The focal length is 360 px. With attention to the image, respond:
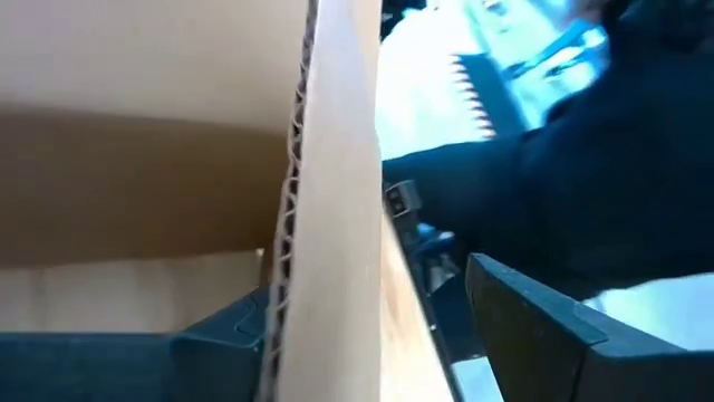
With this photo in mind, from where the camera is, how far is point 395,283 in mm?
523

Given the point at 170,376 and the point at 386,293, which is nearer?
the point at 170,376

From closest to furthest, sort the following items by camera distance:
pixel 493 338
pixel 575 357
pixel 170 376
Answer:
1. pixel 170 376
2. pixel 575 357
3. pixel 493 338

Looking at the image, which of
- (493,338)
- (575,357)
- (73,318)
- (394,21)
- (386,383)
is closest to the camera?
(575,357)

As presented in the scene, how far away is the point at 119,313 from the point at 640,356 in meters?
0.40

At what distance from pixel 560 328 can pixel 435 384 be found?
50.1 cm

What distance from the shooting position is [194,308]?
0.37 meters

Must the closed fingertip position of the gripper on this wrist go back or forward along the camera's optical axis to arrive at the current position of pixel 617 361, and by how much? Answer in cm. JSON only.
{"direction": "back", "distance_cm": 6.0}

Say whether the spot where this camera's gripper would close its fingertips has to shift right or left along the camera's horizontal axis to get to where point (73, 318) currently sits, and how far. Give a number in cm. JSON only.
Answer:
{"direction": "left", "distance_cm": 26.3}

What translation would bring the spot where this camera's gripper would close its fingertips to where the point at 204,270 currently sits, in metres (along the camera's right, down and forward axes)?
(-0.174, 0.051, 0.270)

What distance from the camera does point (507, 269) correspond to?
90 millimetres

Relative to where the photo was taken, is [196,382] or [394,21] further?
[394,21]

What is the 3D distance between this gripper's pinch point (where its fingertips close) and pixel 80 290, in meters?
0.34

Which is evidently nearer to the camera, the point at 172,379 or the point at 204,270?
the point at 172,379

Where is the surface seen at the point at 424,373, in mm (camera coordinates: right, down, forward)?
(89, 234, 497)

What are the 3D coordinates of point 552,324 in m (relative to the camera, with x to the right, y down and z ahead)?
(0.034, 0.021, 0.063)

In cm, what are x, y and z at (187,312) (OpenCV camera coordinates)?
(-17.5, 10.9, 36.4)

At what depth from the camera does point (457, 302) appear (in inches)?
23.06

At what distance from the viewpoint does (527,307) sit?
0.07m

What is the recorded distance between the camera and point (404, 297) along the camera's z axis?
0.52 m

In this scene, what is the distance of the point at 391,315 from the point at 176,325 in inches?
10.65

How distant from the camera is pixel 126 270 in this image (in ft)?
1.14

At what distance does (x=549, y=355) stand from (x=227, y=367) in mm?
54

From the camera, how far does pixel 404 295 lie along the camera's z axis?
0.52 metres

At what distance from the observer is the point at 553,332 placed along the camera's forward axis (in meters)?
0.06

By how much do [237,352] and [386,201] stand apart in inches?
19.38
